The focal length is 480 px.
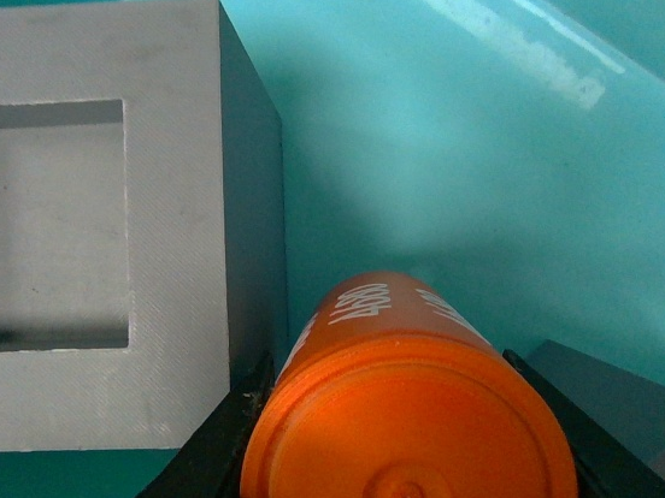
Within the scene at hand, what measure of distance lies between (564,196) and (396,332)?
0.418 ft

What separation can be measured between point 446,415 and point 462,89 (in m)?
0.136

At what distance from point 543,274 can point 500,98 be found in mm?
64

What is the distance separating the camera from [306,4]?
0.567 ft

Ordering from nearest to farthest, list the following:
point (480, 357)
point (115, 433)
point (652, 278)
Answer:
point (480, 357) → point (115, 433) → point (652, 278)

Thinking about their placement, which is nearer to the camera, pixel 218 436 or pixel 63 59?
pixel 218 436

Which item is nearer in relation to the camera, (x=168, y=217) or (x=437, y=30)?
(x=168, y=217)

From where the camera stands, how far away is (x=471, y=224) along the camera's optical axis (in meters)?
0.168

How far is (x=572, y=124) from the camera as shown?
0.167 meters

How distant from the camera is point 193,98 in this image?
0.312 feet

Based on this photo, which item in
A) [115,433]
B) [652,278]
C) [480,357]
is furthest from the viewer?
[652,278]

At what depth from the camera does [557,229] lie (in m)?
0.166

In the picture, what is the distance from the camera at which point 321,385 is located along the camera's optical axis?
0.064 metres

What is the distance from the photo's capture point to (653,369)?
163mm

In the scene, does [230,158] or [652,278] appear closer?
[230,158]

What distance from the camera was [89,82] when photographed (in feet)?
0.315

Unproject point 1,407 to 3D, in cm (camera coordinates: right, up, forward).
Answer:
(-6.5, -3.1, 9.4)

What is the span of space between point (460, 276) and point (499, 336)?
0.025 m

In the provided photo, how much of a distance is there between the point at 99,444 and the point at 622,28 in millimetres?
191

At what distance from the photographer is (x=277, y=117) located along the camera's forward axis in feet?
0.542

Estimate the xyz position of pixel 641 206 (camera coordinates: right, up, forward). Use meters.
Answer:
(0.108, 0.015, 0.165)

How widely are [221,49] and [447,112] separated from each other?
9.6cm

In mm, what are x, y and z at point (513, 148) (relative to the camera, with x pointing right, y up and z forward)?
(64, 35, 168)
